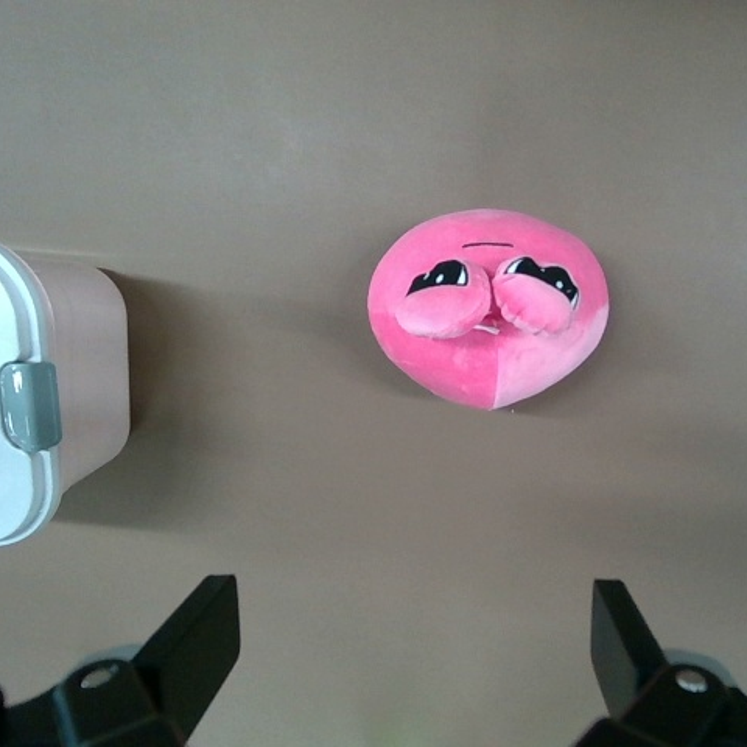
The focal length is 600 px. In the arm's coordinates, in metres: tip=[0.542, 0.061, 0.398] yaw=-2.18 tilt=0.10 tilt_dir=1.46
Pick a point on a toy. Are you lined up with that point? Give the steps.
Toy: at (490, 299)
Going straight down, the gripper lands at: (476, 395)
Offset right in the image ≈ 0.013 m
Offset up in the image ≈ 0.071 m
Image right, in the arm's axes = (cos(yaw), sin(yaw)) = (cos(-2.18), sin(-2.18)) = (-0.572, -0.820)
Image up, in the arm's axes = (-sin(yaw), cos(yaw)) = (0.820, -0.572)
Move = offset right · image right + offset up · image up = 0.013 · (-0.572, -0.820) + 0.071 · (0.820, -0.572) = (0.051, -0.051) m
New position = tip + move = (0.542, 0.061) + (0.051, -0.051) = (0.593, 0.010) m
Distance to move = √(0.051² + (-0.051)²) = 0.072 m
Lined up (within 0.02 m)? 0.072 ≥ 0.02, so no
